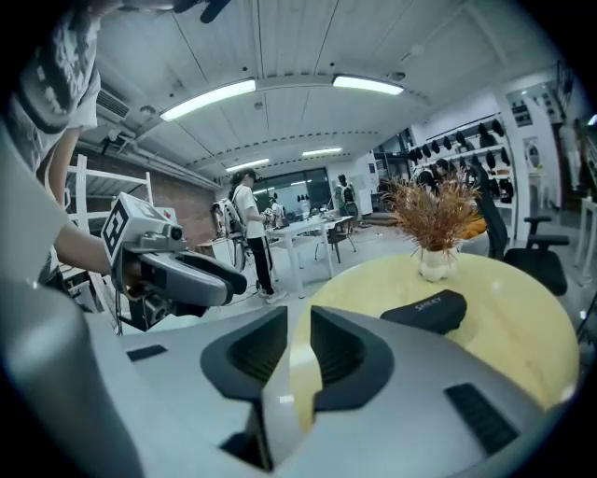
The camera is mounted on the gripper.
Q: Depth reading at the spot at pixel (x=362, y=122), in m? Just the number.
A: 2.78
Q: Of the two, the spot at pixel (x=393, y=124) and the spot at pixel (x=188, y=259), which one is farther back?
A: spot at pixel (x=393, y=124)
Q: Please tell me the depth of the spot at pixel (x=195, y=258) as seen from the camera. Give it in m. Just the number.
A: 0.17
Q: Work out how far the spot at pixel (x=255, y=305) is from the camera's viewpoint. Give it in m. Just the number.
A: 1.54
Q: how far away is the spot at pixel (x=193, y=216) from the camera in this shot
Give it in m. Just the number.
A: 3.15
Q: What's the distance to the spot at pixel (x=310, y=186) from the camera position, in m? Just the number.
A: 4.49
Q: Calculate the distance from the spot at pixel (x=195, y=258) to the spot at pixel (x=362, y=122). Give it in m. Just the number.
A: 4.24
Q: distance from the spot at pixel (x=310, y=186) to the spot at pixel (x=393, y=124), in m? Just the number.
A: 3.07
